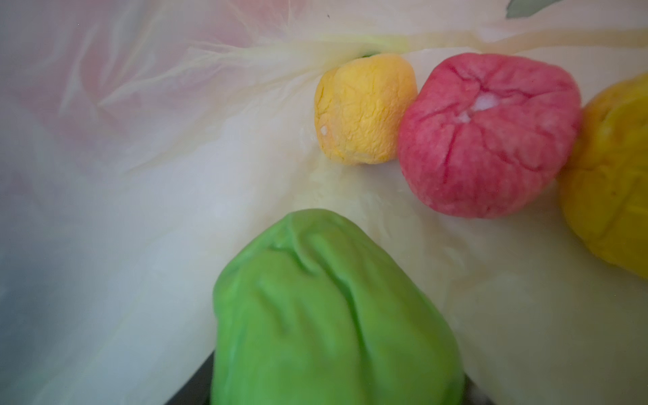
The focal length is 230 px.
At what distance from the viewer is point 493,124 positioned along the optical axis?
82 millimetres

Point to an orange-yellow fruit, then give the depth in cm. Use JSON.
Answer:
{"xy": [365, 109], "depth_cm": 12.0}

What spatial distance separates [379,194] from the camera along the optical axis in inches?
5.90

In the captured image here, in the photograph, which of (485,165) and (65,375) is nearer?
(485,165)

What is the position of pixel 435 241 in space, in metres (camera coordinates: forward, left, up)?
(0.126, -0.061, -0.023)

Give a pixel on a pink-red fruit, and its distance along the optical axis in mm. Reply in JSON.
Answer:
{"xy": [487, 137], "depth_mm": 82}

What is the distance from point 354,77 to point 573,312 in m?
0.14

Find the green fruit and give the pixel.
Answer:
(333, 308)

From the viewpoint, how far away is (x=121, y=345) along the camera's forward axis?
0.525 ft

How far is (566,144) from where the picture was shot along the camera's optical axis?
0.08m

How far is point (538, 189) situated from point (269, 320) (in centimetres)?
10.0

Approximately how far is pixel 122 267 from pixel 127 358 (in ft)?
0.25

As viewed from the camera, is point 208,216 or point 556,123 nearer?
point 556,123

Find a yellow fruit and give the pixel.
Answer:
(610, 182)

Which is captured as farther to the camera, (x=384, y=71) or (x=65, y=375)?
(x=65, y=375)

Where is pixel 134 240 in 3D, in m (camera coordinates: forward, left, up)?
(0.210, 0.177, -0.039)

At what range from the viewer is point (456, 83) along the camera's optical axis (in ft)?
0.30

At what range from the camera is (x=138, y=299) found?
17.5 cm

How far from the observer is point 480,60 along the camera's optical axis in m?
0.09

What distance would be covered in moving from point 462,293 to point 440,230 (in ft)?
0.10

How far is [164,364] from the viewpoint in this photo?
14.3 centimetres
